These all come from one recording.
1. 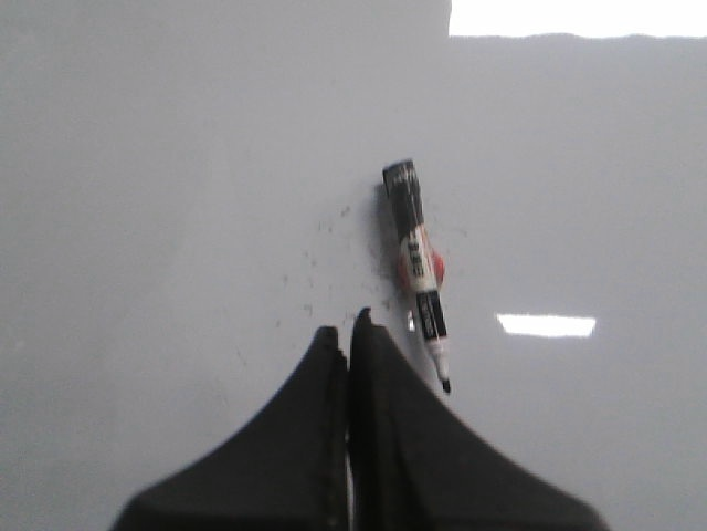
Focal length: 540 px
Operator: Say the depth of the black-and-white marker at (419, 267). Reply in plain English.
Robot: The black-and-white marker at (419, 267) is at a depth of 32.6 cm.
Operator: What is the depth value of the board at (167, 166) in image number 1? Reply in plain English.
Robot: The board at (167, 166) in image number 1 appears at a camera distance of 36.8 cm.
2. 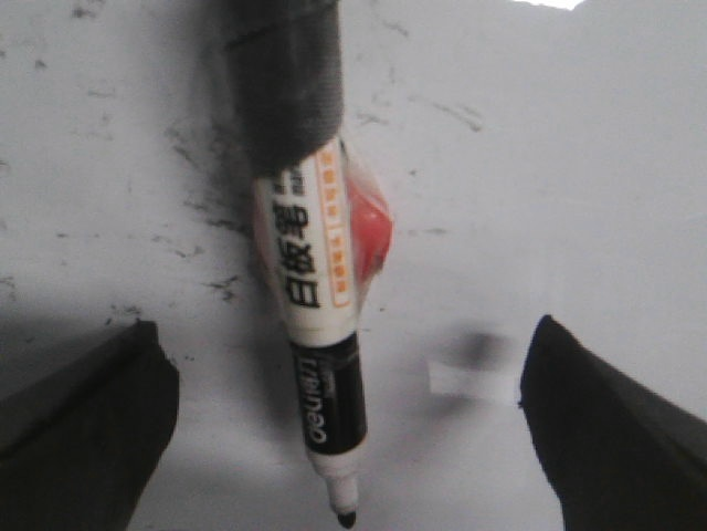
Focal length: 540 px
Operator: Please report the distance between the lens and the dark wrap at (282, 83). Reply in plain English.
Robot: The dark wrap at (282, 83) has a depth from the camera of 8.5 cm.
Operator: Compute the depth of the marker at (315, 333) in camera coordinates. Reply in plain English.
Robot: The camera depth at the marker at (315, 333) is 10.4 cm.
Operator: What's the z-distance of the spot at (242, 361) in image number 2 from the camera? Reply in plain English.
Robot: The estimated depth of the spot at (242, 361) in image number 2 from the camera is 14.0 cm.
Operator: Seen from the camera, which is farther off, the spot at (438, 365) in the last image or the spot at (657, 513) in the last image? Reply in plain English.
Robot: When the spot at (438, 365) in the last image and the spot at (657, 513) in the last image are compared by camera distance, the farther is the spot at (438, 365) in the last image.
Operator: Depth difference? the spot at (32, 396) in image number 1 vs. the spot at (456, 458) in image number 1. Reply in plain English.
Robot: The extra depth of the spot at (32, 396) in image number 1 over the spot at (456, 458) in image number 1 is 27.1 cm.
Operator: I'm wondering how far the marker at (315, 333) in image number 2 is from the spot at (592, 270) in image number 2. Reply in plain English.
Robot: The marker at (315, 333) in image number 2 lies at a distance from the spot at (592, 270) in image number 2 of about 7.3 cm.
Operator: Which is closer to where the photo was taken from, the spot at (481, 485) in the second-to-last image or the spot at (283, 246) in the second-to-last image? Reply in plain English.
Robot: Checking the spot at (481, 485) in the second-to-last image against the spot at (283, 246) in the second-to-last image, the one with less depth is the spot at (481, 485) in the second-to-last image.
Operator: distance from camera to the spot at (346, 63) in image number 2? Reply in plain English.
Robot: The camera depth at the spot at (346, 63) in image number 2 is 11.1 cm.
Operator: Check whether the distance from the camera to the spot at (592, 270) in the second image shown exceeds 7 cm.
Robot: Yes.
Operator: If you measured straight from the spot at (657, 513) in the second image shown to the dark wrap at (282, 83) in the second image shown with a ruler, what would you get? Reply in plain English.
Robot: The dark wrap at (282, 83) in the second image shown lies at a distance from the spot at (657, 513) in the second image shown of about 7.9 cm.
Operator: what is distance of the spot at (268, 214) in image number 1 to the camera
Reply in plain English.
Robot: Measured from the camera, the spot at (268, 214) in image number 1 is 36.1 cm away.
